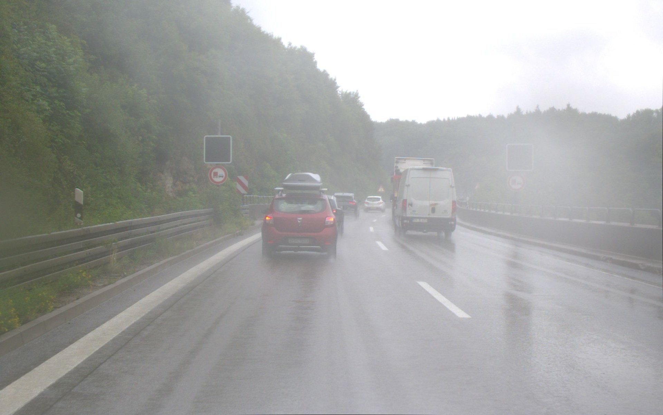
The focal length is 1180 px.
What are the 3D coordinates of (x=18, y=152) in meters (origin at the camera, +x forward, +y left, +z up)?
(23.13, 6.07, 0.98)

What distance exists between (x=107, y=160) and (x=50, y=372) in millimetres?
26046

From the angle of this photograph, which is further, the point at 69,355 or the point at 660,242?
the point at 660,242

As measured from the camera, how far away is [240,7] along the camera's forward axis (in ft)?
152

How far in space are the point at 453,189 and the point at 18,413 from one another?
3418 cm

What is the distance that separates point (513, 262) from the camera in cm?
4804

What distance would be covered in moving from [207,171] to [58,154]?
1965 centimetres

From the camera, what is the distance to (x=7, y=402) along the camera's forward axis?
8571 mm

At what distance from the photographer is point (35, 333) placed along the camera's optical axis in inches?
454

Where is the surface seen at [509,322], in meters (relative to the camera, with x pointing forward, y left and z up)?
(47.81, -7.26, -4.79)

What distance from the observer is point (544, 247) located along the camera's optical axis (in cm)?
4783

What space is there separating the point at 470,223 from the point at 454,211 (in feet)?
22.2

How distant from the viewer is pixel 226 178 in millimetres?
46793

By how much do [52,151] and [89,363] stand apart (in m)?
17.3

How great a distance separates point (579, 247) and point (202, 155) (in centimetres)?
1542

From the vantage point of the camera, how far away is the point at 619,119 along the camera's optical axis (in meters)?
47.0

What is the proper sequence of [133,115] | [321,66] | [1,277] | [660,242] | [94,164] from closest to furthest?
[1,277] < [660,242] < [94,164] < [133,115] < [321,66]

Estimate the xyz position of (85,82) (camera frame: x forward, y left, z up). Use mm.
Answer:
(33266, 6841, 3359)

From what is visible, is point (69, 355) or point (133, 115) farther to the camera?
point (133, 115)

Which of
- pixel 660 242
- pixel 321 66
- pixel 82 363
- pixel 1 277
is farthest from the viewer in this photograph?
pixel 321 66

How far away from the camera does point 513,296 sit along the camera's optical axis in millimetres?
47905

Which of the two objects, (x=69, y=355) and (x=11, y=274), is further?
(x=11, y=274)

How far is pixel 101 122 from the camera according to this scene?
119ft
